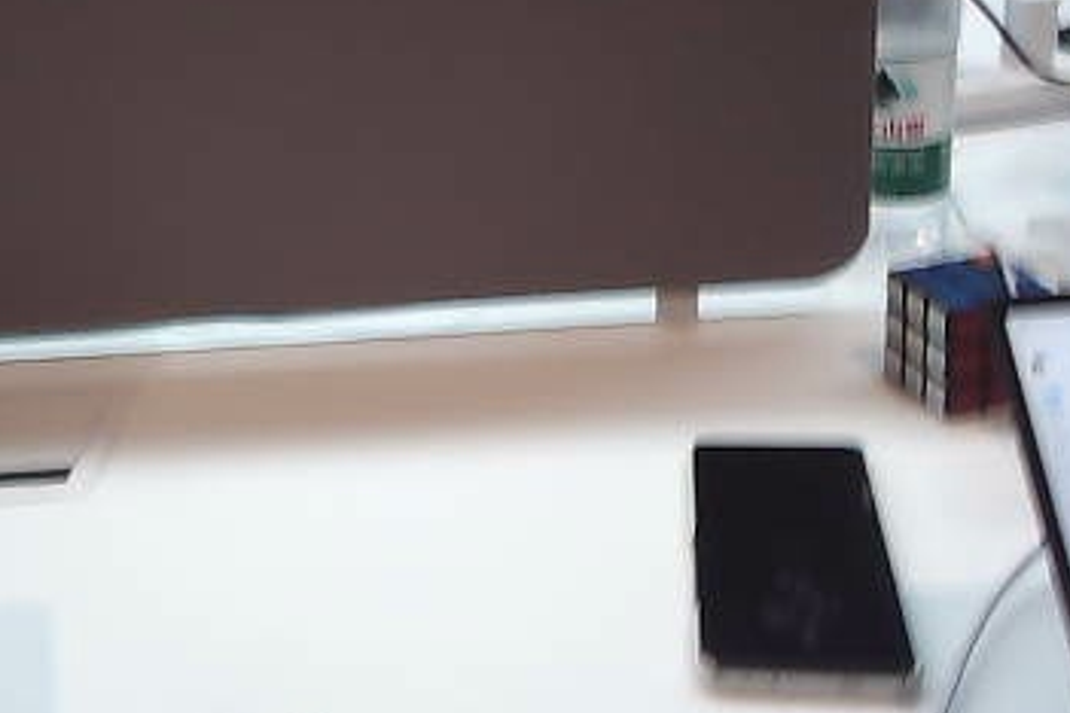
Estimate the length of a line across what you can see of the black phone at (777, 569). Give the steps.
Physical size ≈ 7.3 cm
Endpoints: (693, 569), (891, 569)
Size in pixels = 891 − 693 = 198 px
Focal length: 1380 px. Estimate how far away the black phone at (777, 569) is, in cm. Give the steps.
Distance from the camera = focal length × physical size / size in pixels = 1380 × 7.3 / 198 = 50.9 cm
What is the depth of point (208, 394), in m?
0.721
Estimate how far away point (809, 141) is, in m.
0.698
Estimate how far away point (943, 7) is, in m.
0.762
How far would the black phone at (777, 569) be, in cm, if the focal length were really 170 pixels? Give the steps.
Distance from the camera = focal length × physical size / size in pixels = 170 × 7.3 / 198 = 6.3 cm
